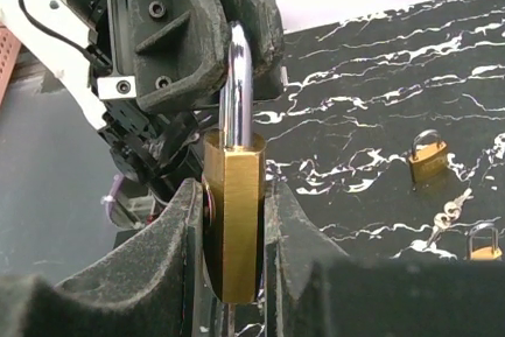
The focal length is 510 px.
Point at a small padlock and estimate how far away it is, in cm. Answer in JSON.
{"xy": [429, 148], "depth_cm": 46.8}
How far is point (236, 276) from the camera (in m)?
0.13
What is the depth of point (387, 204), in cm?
47.9
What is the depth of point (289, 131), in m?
0.58
